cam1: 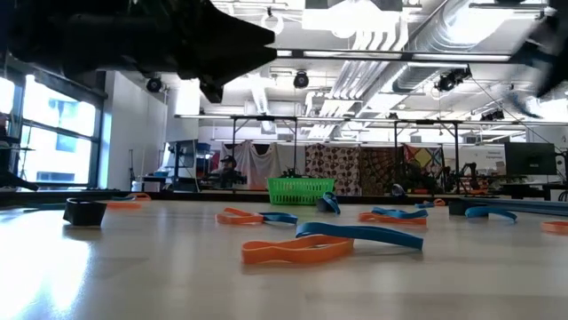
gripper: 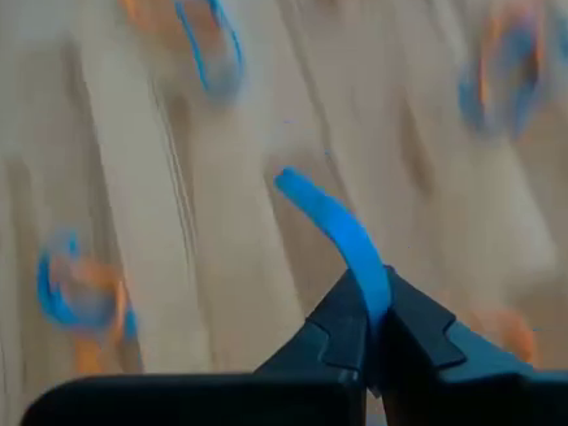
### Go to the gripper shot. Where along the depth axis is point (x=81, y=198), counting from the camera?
25.3 cm

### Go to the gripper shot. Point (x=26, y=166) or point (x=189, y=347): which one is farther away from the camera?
point (x=26, y=166)

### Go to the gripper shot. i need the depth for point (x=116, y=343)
23.2 cm

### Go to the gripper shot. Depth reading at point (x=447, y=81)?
22.3 cm

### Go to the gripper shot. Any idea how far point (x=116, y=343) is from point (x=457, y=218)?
18.9 cm

